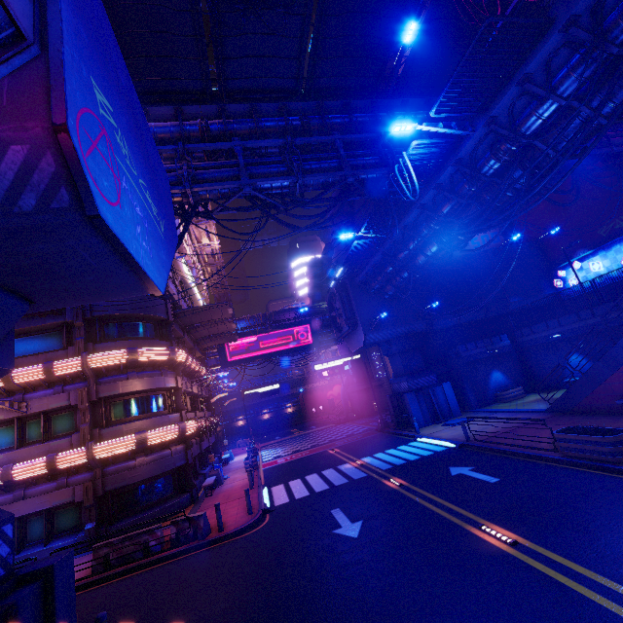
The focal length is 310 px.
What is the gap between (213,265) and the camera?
41500 millimetres

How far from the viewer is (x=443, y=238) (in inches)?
696

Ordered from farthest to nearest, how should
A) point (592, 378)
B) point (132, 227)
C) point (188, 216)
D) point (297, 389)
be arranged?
point (297, 389) → point (592, 378) → point (188, 216) → point (132, 227)

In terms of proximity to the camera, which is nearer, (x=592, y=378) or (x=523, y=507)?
(x=523, y=507)

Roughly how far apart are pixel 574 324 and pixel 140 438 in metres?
29.1

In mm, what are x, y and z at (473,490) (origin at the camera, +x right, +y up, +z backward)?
(5764, -6353, -11078)

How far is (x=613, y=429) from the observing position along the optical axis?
10164 mm

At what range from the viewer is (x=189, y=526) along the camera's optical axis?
41.3 feet

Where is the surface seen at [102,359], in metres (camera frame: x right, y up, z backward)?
(-11.43, -2.64, -17.05)

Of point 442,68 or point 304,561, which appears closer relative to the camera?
point 304,561

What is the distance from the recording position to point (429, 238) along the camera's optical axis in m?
17.8

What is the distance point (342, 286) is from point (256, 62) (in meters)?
16.3

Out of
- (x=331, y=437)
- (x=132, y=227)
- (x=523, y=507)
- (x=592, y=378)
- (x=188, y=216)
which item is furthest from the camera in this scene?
(x=331, y=437)

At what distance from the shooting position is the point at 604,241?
25734 mm

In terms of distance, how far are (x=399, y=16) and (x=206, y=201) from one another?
11.8 m

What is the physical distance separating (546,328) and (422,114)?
18.8 metres

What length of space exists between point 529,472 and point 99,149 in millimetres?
15412

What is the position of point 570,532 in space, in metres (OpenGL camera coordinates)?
(6.16, -5.26, -7.39)

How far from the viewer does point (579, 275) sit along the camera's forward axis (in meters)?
27.4

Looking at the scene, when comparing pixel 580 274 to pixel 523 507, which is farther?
pixel 580 274

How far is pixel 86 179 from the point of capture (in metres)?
4.04

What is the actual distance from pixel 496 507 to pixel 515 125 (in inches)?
499

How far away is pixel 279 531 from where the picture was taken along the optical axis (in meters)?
11.8
